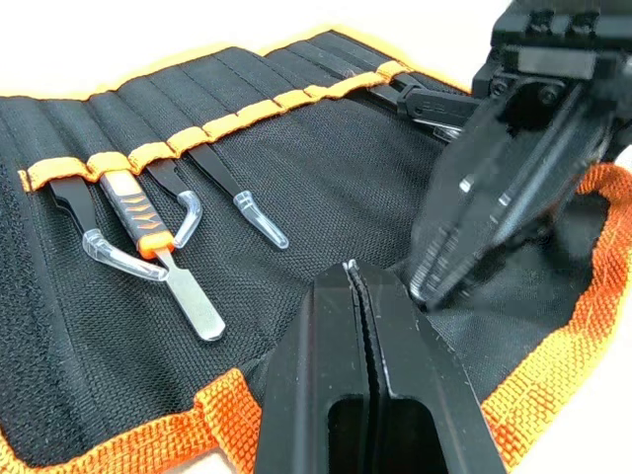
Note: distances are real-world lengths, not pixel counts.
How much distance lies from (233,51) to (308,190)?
0.124m

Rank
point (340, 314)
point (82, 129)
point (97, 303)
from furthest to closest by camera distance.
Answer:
point (82, 129), point (97, 303), point (340, 314)

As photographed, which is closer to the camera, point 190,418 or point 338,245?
point 190,418

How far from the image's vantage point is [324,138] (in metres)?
0.166

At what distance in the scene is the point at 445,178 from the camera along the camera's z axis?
111 mm

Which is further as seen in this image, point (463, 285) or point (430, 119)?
point (430, 119)

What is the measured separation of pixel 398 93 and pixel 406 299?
0.458ft

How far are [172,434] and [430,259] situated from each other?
7.2 centimetres

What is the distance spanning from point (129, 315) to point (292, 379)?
0.195 feet

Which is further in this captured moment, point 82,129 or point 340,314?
point 82,129

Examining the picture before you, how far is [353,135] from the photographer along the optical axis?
0.169 m

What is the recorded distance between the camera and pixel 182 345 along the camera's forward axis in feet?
0.322

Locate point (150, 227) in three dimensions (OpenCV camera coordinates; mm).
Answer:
(-50, -3, 118)

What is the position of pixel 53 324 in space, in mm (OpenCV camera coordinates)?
(-63, 21, 93)

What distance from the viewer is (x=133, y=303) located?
104 millimetres

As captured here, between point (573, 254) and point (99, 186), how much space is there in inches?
6.04

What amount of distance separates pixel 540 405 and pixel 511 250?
0.126ft

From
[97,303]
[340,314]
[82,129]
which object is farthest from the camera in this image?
[82,129]

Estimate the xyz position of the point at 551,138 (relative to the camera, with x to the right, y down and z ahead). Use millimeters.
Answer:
(63, -26, 103)

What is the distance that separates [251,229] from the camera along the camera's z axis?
5.04 inches

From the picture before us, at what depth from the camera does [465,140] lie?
0.114m

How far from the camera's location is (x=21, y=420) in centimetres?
8.0

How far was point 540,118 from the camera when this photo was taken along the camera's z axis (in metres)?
0.108
